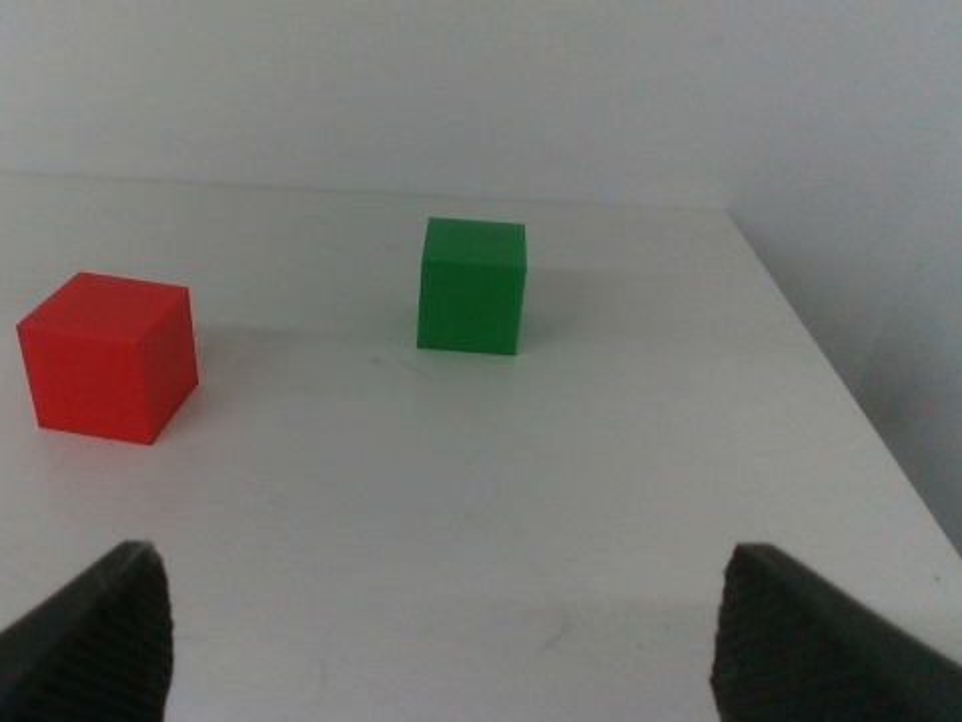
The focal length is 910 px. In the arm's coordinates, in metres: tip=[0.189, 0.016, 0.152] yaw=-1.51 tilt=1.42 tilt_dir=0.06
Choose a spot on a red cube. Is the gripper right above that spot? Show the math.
Red cube: pixel (111, 355)
Spot straight below the gripper: below the image
Offset right in the image ≈ -0.121 m
Offset up in the image ≈ 0.231 m
Image right, in the arm's axes = (cos(yaw), sin(yaw)) = (cos(-1.51), sin(-1.51)) = (0.061, -0.998)
Image up, in the arm's axes = (-sin(yaw), cos(yaw)) = (0.998, 0.061)
Move = offset right · image right + offset up · image up = -0.121 · (0.061, -0.998) + 0.231 · (0.998, 0.061) = (0.223, 0.135) m
Goal = tip + move = (0.189, 0.016) + (0.223, 0.135) = (0.412, 0.151) m
Distance to move = √(0.223² + 0.135²) = 0.261 m
Lined up (within 0.02 m)? 0.261 ≥ 0.02, so no
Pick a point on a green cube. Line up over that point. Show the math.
Green cube: pixel (471, 285)
Spot straight below the gripper: below the image
Offset right in the image ≈ 0.029 m
Offset up in the image ≈ 0.312 m
Image right, in the arm's axes = (cos(yaw), sin(yaw)) = (cos(-1.51), sin(-1.51)) = (0.061, -0.998)
Image up, in the arm's axes = (-sin(yaw), cos(yaw)) = (0.998, 0.061)
Move = offset right · image right + offset up · image up = 0.029 · (0.061, -0.998) + 0.312 · (0.998, 0.061) = (0.313, -0.010) m
Goal = tip + move = (0.189, 0.016) + (0.313, -0.010) = (0.502, 0.006) m
Distance to move = √(0.313² + (-0.010)²) = 0.313 m
Already lined up (within 0.02 m)? 0.313 ≥ 0.02, so no
